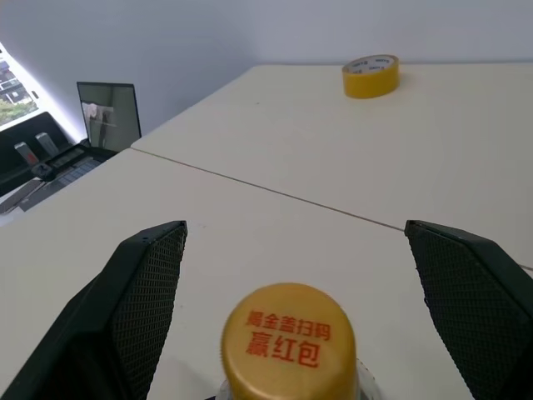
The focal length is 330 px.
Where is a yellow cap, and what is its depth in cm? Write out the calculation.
Position in the image: (289, 339)
Edges: (221, 341), (355, 341)
Span in pixels = 355 - 221 = 134 px
Actual span ≈ 3.2 cm
Depth = focal length × actual span / span in pixels = 330 × 3.2 / 134 = 7.9 cm
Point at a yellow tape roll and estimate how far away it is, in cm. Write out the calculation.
Position in the image: (372, 75)
Edges: (343, 76), (398, 76)
Span in pixels = 398 - 343 = 55 px
Actual span ≈ 7.6 cm
Depth = focal length × actual span / span in pixels = 330 × 7.6 / 55 = 45.6 cm
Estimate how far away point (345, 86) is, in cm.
48.7
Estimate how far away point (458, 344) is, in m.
0.076
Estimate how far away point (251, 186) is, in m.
0.386
